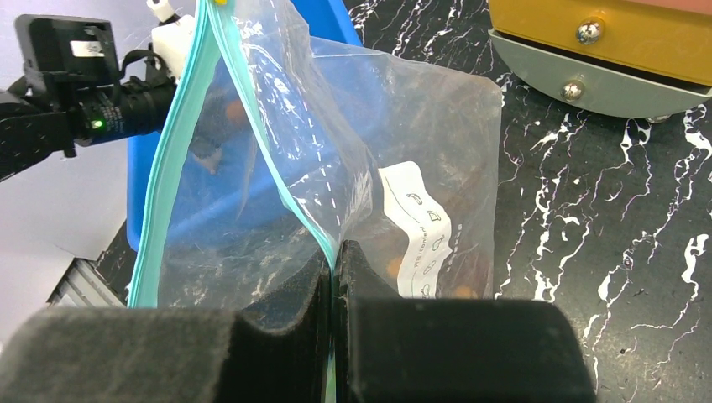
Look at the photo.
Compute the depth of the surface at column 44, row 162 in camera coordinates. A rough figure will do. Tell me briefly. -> Looks like 24 inches.
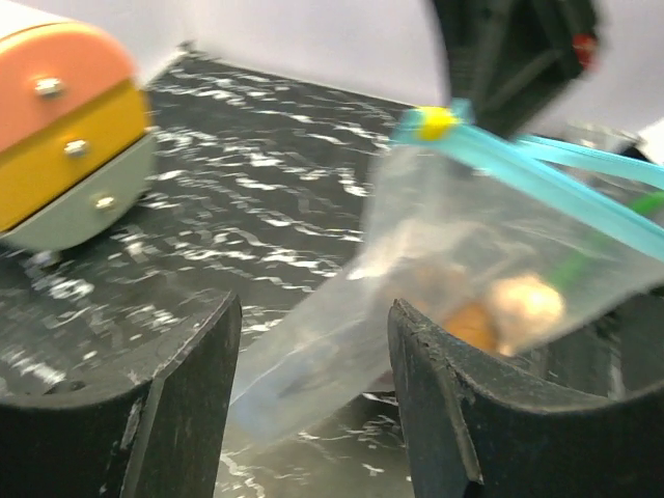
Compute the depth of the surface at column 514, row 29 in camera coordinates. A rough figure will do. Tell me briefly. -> Looks like 9 inches.
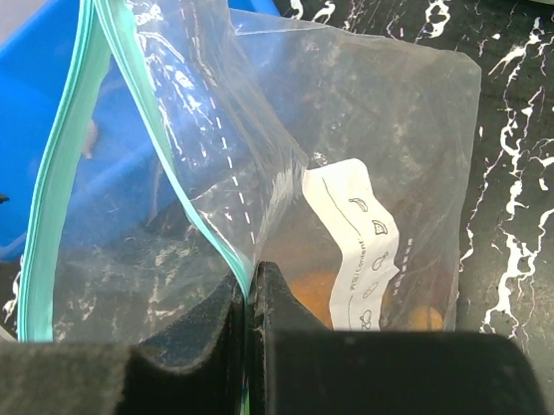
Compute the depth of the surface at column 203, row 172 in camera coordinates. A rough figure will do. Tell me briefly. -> Looks like 5 inches.
